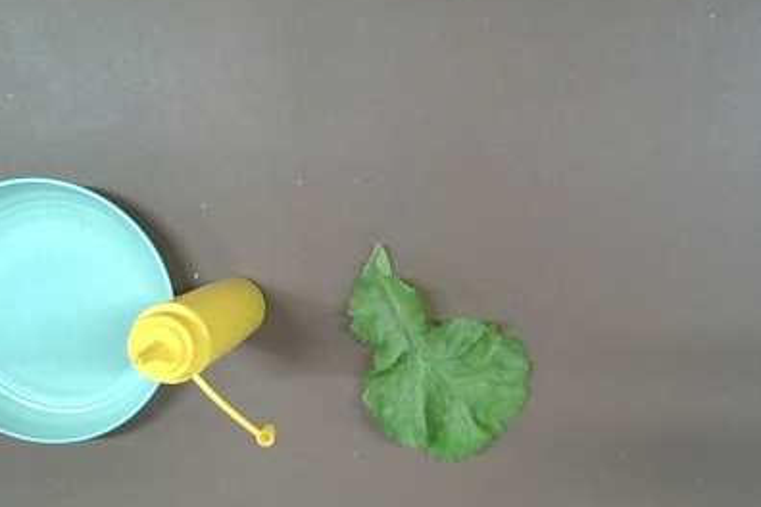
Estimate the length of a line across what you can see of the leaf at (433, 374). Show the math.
True size ≈ 14.4 cm
Edge pixels: (350, 316), (506, 425)
Size in pixels = √((506 − 350)² + (425 − 316)²) = 190 px
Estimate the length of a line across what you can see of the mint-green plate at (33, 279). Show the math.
True size ≈ 19.6 cm
Edge pixels: (17, 436), (59, 182)
Size in pixels = √((59 − 17)² + (436 − 182)²) = 257 px
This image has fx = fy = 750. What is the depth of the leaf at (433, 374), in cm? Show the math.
Distance from the camera = focal length × true size ÷ size in pixels = 750 × 14.4 ÷ 190 = 56.8 cm
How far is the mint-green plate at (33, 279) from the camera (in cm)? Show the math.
Distance from the camera = focal length × true size ÷ size in pixels = 750 × 19.6 ÷ 257 = 57.2 cm
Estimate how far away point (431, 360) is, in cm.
55.2
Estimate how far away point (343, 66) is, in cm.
53.5
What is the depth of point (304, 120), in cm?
54.2
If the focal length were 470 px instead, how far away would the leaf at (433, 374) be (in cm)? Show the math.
Distance from the camera = focal length × true size ÷ size in pixels = 470 × 14.4 ÷ 190 = 35.6 cm
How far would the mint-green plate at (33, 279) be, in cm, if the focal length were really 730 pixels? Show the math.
Distance from the camera = focal length × true size ÷ size in pixels = 730 × 19.6 ÷ 257 = 55.7 cm
